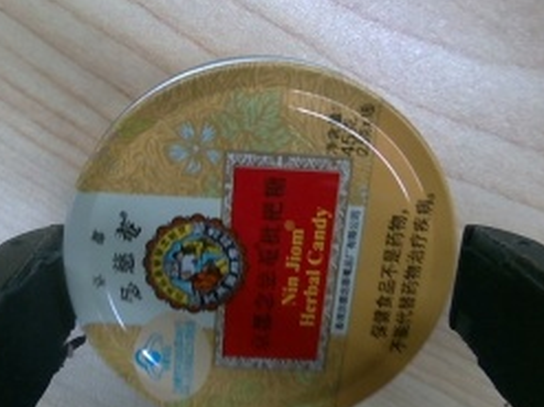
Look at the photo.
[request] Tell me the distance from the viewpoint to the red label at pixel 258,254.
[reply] 3.3 inches
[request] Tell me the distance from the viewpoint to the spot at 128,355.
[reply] 3.3 inches
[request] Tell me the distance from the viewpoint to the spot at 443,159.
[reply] 4.2 inches
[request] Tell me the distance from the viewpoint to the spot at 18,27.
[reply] 3.5 inches
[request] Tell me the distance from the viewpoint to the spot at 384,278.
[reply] 3.4 inches
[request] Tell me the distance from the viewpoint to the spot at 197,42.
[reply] 3.7 inches
